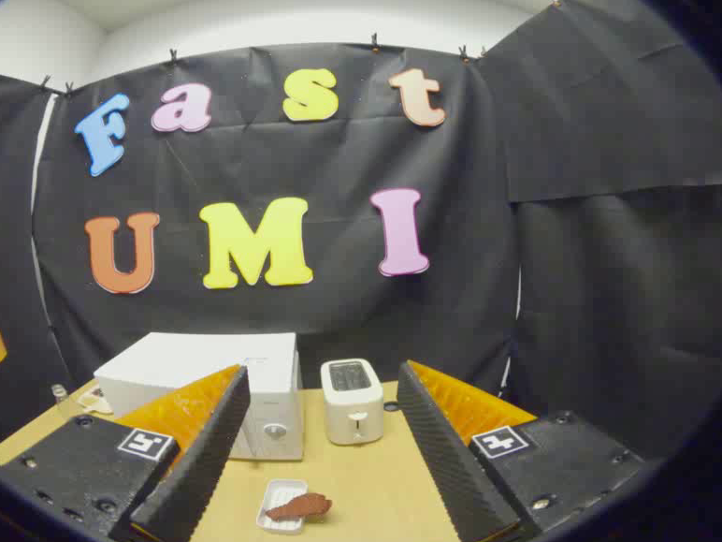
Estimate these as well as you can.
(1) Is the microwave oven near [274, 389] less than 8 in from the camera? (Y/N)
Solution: N.
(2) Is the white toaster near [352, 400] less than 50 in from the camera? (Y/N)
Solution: Y.
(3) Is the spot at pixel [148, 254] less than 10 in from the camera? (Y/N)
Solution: N.
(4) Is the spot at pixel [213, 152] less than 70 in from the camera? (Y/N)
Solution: Y.
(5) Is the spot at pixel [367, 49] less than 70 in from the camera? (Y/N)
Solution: Y.
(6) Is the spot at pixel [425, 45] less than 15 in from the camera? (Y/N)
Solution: N.
